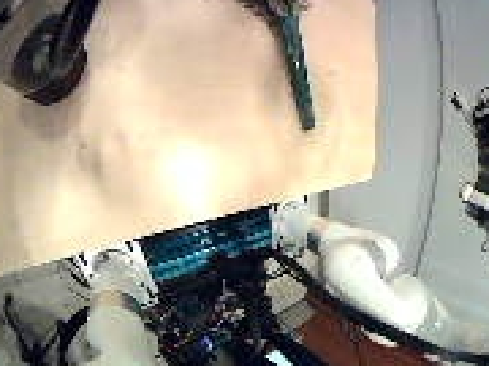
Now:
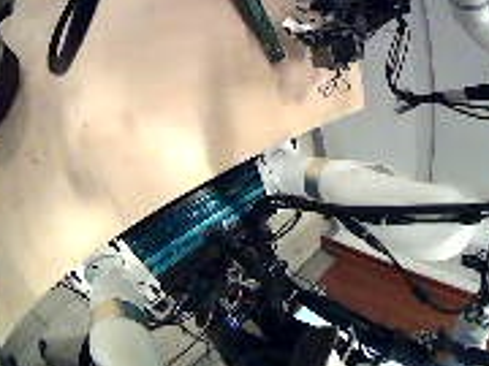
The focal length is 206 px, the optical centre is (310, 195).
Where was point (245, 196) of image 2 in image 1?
[253, 235]
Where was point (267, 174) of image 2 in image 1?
[276, 221]
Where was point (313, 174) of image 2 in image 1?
[315, 231]
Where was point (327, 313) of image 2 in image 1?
[300, 360]
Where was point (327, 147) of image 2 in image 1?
[330, 205]
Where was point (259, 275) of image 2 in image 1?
[247, 308]
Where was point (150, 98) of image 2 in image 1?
[200, 135]
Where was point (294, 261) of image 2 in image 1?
[278, 305]
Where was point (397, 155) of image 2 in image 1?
[393, 219]
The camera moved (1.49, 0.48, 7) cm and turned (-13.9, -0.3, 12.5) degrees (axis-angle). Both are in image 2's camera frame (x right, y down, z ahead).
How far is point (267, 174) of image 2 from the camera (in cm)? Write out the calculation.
Same point in image 1: (276, 221)
Lens distortion: small
With the camera's turn undone = (276, 221) rotated by (13.9, 0.3, -12.5) degrees = (278, 178)
Parallax in x = 278 − 267 = 11 px
Pixels from centre = 278 − 310 = -32 px
Depth = (focal length × move right − pixels from centre × move ahead) / parallax = (206 × 1.49 − (-32) × 7) / 11 = (306.94 − (-224)) / 11 = 530.94 / 11 = 48.3 cm
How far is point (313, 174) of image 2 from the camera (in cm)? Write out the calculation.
Same point in image 1: (315, 231)
Lens distortion: small
With the camera's turn undone = (315, 231) rotated by (13.9, 0.3, -12.5) degrees = (318, 179)
Parallax in x = 318 − 313 = 5 px, too small to triangulate
Estimated depth ≈ 40.8 cm
